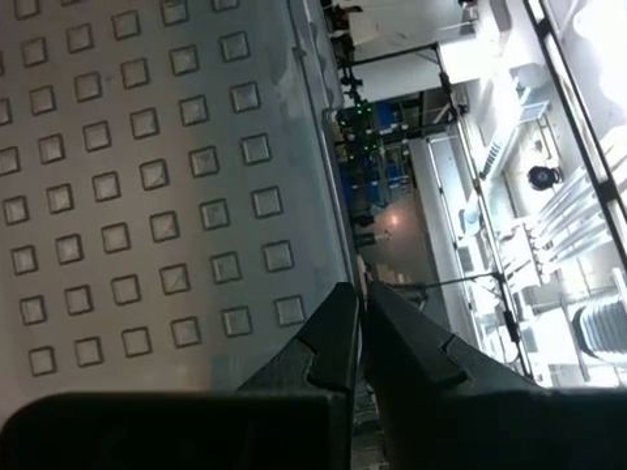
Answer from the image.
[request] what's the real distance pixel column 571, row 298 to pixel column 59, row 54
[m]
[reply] approx. 4.231 m
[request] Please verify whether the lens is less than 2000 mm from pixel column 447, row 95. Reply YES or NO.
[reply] NO
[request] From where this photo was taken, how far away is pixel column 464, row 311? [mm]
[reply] approx. 4319 mm
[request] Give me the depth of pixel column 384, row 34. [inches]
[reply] approx. 163.3 in
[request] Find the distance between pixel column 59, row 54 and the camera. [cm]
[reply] approx. 14.9 cm
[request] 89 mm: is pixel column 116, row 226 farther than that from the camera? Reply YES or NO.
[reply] YES
